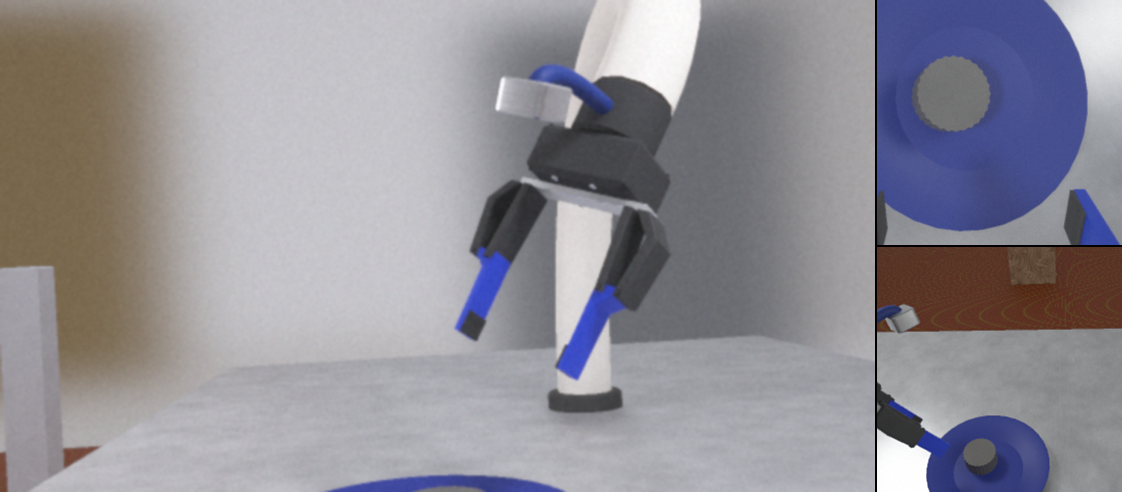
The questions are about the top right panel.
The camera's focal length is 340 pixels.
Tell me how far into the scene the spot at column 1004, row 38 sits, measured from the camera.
298 mm
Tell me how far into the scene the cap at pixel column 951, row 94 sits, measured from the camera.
250 mm
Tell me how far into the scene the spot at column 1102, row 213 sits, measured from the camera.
338 mm
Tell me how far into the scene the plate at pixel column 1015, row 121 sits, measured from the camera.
301 mm
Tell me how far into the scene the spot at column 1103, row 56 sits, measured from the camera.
343 mm
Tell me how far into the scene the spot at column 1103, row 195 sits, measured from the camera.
339 mm
